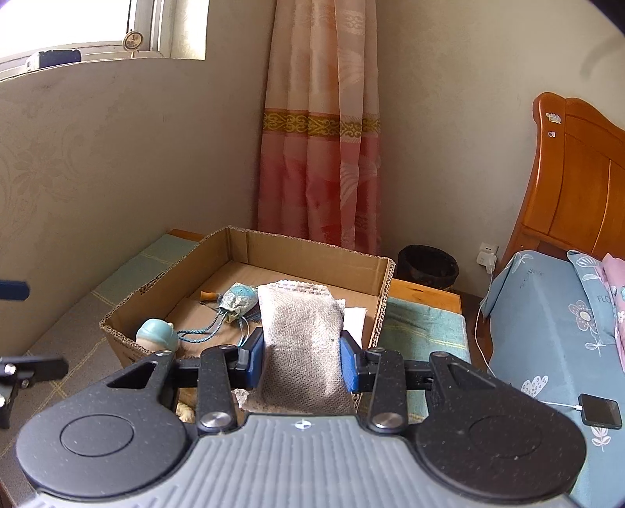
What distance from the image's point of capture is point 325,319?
0.464 feet

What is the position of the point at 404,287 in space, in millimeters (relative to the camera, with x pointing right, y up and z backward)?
(160, -30, -442)

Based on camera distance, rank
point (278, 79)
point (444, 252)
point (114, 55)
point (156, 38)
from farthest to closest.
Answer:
1. point (444, 252)
2. point (278, 79)
3. point (156, 38)
4. point (114, 55)

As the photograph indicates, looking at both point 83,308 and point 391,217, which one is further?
point 391,217

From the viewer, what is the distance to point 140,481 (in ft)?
0.112

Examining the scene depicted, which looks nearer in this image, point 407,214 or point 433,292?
point 433,292

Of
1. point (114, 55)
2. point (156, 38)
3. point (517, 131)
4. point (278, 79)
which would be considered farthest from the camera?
point (517, 131)

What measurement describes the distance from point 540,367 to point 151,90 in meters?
1.016

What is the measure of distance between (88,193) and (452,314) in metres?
0.589

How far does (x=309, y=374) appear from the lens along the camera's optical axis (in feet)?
0.400

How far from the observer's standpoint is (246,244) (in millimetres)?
430

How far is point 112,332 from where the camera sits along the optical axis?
230 millimetres

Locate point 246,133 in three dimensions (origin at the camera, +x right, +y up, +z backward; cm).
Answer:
(-15.9, 37.4, -73.3)

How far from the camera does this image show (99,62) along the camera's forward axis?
0.269m

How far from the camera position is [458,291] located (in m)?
1.215

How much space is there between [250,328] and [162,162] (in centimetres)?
38.0

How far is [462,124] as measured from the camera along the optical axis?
2.914ft

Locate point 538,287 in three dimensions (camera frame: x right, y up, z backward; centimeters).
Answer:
(69.3, -5.5, -65.0)

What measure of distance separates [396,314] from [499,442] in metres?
0.354

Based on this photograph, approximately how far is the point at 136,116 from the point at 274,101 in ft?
1.475

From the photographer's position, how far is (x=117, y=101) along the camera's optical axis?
0.339 meters

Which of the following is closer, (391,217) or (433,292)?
(433,292)

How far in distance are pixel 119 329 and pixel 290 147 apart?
2.200 feet
